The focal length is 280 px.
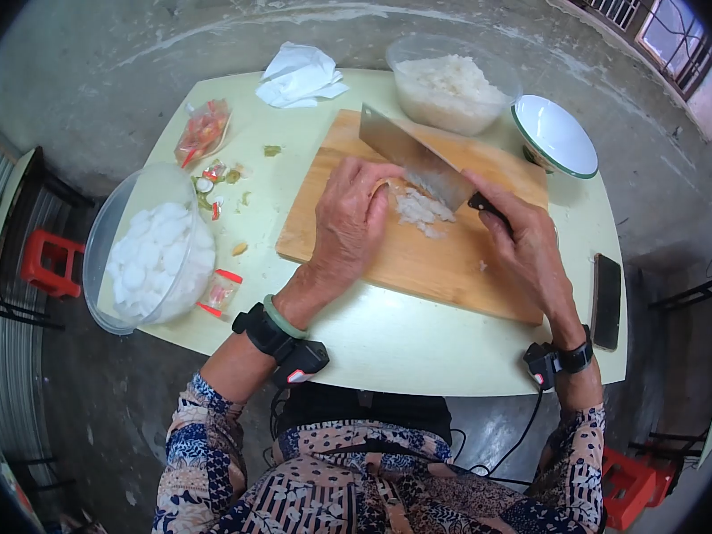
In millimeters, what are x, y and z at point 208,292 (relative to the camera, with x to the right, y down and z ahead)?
(-202, 35, 336)

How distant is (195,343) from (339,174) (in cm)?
28.8

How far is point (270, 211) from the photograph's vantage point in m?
0.379

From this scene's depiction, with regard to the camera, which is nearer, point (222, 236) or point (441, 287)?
point (441, 287)

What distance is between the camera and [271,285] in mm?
351

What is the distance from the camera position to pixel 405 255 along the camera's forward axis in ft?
1.101

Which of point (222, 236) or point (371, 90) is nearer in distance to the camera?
point (222, 236)

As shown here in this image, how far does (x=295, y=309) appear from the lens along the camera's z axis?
276 mm

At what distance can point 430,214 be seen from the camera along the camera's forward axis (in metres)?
0.346

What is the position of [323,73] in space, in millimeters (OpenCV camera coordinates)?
(-65, -383, 444)

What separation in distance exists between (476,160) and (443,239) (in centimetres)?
15.5

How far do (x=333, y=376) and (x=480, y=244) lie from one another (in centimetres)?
25.5

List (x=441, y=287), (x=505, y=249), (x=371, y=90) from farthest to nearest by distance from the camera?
1. (x=371, y=90)
2. (x=441, y=287)
3. (x=505, y=249)

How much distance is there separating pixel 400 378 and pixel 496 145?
419 mm

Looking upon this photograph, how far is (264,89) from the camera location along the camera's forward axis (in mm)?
451

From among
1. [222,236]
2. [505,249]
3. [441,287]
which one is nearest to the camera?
[505,249]

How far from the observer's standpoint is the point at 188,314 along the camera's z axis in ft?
1.091

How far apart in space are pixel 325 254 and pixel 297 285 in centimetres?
4.6

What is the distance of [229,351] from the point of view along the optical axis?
0.280 m

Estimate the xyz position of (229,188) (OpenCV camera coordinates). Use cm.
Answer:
(-20.1, -12.4, 39.1)

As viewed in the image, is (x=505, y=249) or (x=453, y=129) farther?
(x=453, y=129)

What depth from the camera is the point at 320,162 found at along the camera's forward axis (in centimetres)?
38.4

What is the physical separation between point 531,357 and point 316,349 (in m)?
0.251
